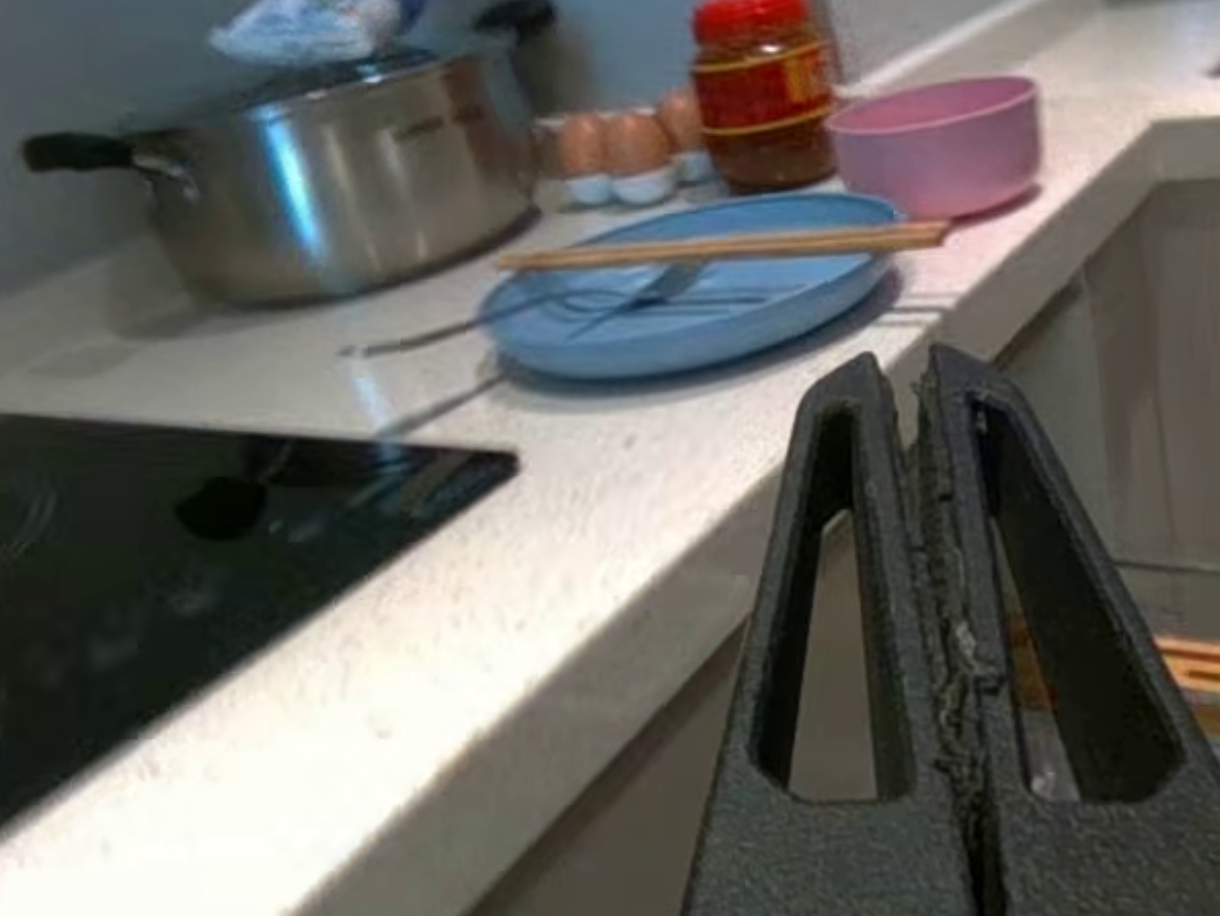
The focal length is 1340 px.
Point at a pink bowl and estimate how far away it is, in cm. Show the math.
Location: (935, 146)
Edges: (839, 168), (1039, 134)
Size in pixels = √((1039 − 839)² + (168 − 134)²) = 203 px
Physical size ≈ 10.4 cm
Distance = focal length × physical size / size in pixels = 1340 × 10.4 / 203 = 68.7 cm
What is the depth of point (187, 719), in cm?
38.3
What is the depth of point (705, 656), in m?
0.444
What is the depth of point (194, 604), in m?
0.444
